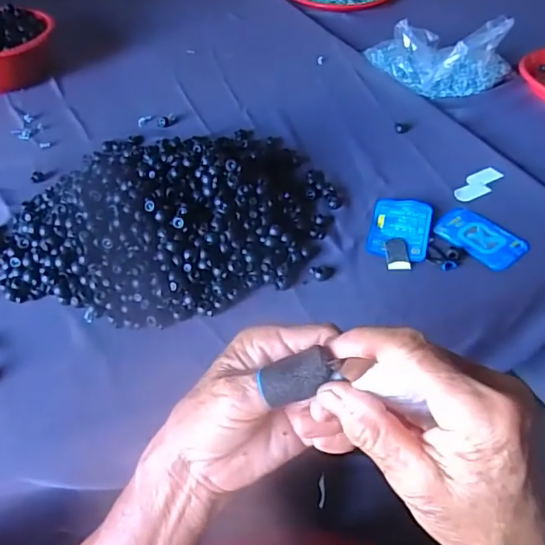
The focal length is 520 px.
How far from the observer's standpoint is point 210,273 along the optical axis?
55.5cm

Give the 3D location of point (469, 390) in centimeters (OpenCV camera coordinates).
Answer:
(7.7, 4.6, 21.5)

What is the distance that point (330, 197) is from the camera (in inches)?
26.09

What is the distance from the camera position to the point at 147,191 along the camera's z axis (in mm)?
566

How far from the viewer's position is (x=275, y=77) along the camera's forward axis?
35.79 inches

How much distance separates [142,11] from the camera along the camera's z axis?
1.132m

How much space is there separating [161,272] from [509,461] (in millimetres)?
396

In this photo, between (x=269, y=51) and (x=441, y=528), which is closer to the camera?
(x=441, y=528)

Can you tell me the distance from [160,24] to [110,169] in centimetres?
62.1

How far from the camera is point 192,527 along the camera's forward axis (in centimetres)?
29.3

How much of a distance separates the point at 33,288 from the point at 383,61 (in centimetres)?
71.6

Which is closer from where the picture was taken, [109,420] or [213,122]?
[109,420]

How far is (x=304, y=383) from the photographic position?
25.0 cm

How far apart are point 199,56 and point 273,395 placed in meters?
0.857

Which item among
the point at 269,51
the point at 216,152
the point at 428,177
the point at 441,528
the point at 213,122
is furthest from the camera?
the point at 269,51

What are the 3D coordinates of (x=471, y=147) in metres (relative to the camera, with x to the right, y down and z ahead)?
(0.283, -0.179, 0.760)

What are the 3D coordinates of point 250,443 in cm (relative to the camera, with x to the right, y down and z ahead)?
(-1.2, 9.2, 28.7)

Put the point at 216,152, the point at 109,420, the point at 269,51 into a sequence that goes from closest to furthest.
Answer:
the point at 109,420, the point at 216,152, the point at 269,51

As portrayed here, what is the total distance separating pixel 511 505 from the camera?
21.4cm

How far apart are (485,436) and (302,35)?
999 millimetres

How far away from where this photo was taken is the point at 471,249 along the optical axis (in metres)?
0.604

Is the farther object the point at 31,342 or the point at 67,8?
the point at 67,8

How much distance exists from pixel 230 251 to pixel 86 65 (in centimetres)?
60.3
